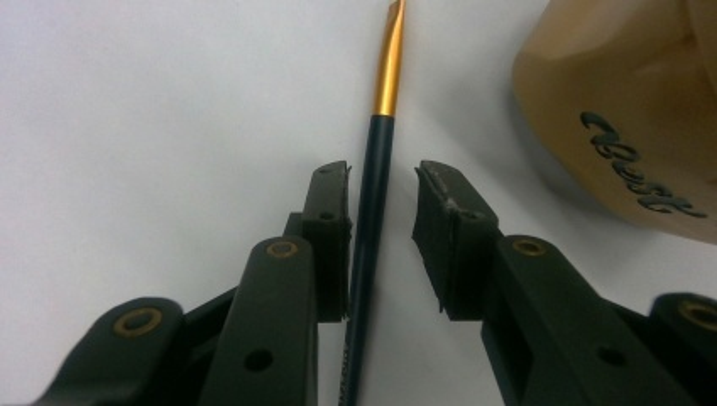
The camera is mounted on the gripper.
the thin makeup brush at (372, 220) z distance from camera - 4.6 inches
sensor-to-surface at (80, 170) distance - 4.8 inches
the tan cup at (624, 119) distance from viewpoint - 3.0 inches
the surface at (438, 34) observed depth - 4.6 inches
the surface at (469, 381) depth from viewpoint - 4.7 inches
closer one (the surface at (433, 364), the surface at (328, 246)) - the surface at (328, 246)
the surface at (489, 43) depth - 4.6 inches
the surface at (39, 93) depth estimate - 4.8 inches
